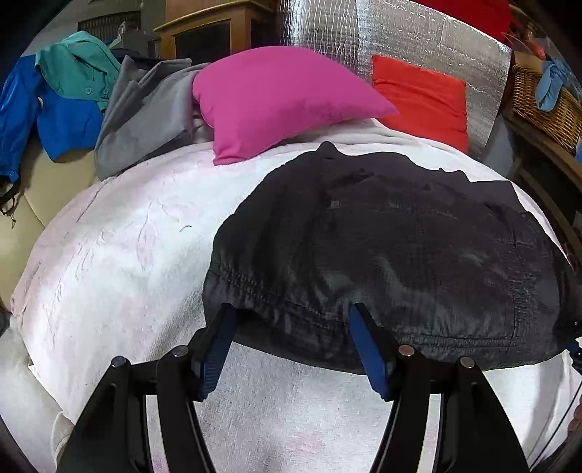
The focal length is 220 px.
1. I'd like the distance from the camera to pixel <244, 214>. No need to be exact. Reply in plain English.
From the lens, pixel <244, 214> is about 17 centimeters away.
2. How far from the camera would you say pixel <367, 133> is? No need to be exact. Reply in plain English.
Relative to the camera, pixel <367, 133> sits at a depth of 46 centimeters.
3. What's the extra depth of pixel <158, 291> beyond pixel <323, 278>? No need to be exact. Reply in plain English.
Compared with pixel <323, 278>, pixel <158, 291> is farther from the lens by 5 centimeters.
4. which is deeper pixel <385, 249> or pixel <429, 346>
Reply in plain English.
Of the two, pixel <385, 249> and pixel <429, 346>, the farther is pixel <385, 249>.
